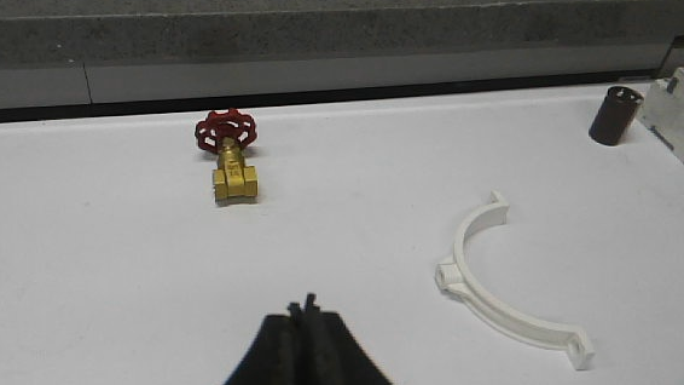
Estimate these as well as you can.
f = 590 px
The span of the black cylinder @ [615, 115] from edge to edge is 2.8 cm.
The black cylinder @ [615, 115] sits 53.1 cm from the camera.
